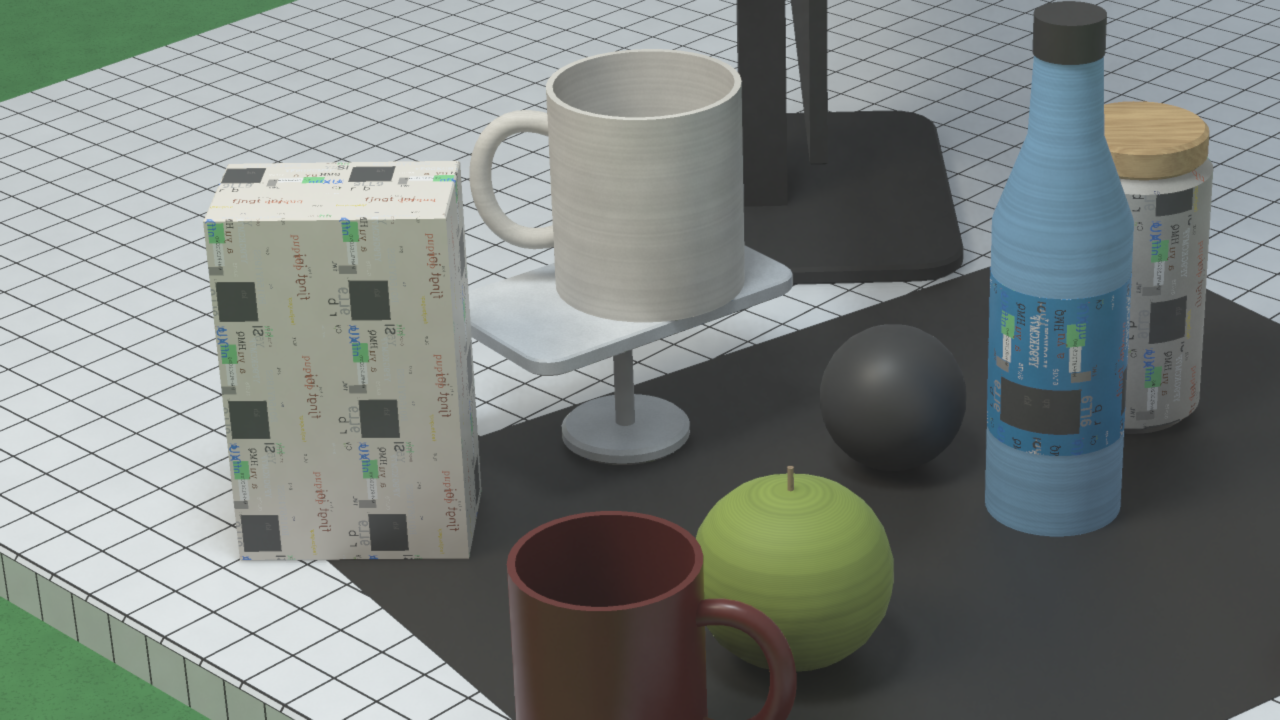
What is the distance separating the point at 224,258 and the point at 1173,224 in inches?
16.65

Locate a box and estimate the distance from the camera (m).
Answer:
[346,359], 1.222 m

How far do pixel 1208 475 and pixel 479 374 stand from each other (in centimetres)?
35.9

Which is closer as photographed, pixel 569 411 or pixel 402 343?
pixel 402 343

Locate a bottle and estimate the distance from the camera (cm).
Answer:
(1060, 297), 121.4 cm

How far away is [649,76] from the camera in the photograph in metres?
1.330

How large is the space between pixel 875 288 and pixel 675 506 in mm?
249

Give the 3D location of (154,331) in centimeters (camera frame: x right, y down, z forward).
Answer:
(-24.9, -1.5, 148.2)

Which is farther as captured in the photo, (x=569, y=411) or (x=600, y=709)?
(x=569, y=411)

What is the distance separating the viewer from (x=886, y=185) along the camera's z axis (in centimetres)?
159.5

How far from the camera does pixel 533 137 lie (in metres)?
1.701

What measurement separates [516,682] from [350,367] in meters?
0.194

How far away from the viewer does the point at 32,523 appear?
130.6 centimetres

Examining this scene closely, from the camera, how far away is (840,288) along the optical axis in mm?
1501

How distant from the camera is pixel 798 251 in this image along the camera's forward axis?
1520 millimetres

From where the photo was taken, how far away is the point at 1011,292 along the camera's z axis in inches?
48.21

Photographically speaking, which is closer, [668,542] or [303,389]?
[668,542]

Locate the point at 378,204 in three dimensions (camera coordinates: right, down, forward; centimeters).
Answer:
(-10.9, -6.5, 120.4)

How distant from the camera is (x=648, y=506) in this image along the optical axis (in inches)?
51.21
